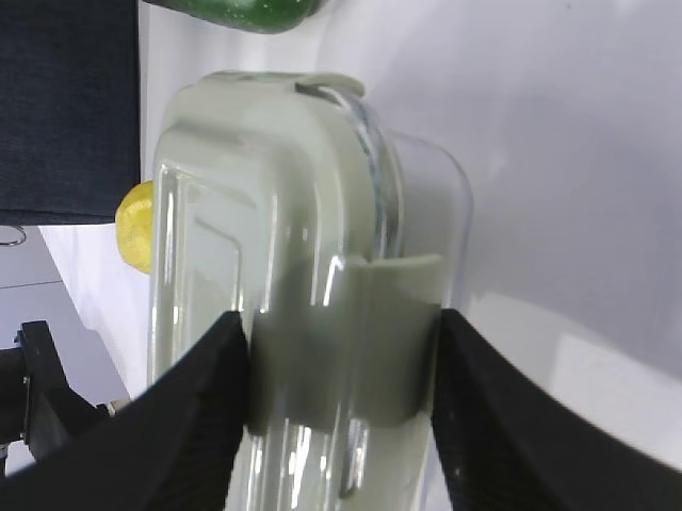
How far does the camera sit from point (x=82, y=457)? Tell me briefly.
Depth: 0.068 m.
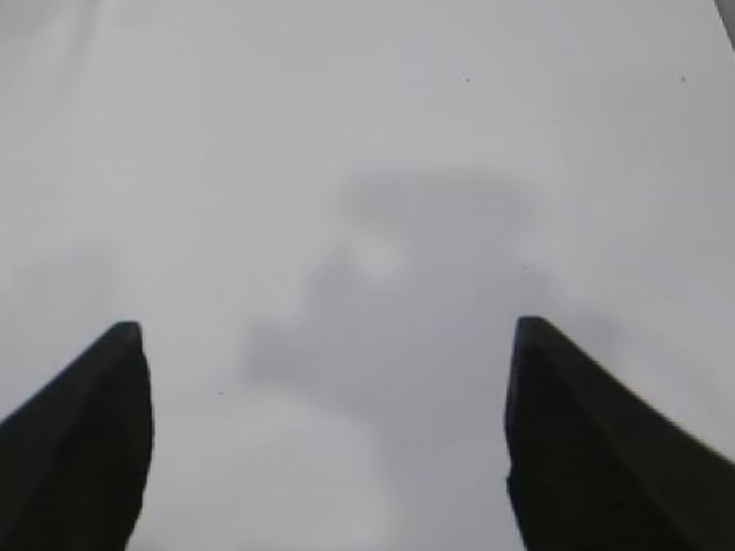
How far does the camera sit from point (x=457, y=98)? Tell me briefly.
Depth: 0.441 m.
